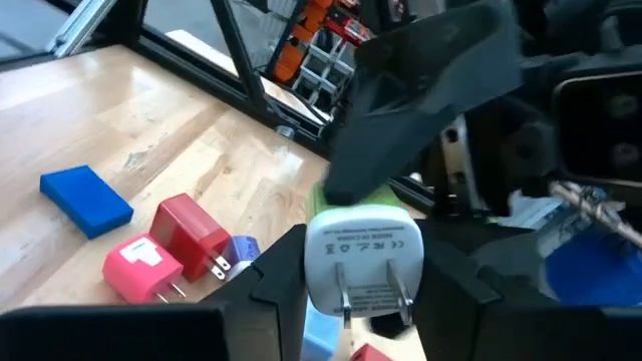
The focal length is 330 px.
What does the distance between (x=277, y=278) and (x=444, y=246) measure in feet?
0.15

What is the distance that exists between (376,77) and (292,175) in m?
0.34

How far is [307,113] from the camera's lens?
587 mm

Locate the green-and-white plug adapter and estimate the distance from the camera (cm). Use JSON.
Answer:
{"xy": [362, 255], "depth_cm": 8.0}

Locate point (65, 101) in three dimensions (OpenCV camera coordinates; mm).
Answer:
(-268, -84, 333)

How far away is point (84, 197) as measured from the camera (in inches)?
9.75

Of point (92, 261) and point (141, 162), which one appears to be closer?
point (92, 261)

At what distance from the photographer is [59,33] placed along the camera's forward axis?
38.7cm

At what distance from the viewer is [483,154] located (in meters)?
0.14

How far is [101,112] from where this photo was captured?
348 mm

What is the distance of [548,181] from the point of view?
0.13 meters

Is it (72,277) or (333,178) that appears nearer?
(333,178)

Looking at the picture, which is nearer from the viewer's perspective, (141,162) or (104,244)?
(104,244)

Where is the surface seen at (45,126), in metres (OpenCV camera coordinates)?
(-0.258, -0.051, 0.297)

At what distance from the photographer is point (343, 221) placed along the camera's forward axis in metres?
0.08

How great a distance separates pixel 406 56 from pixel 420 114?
0.04 m

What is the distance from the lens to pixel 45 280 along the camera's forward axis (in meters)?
0.21

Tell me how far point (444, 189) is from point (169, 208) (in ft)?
0.65
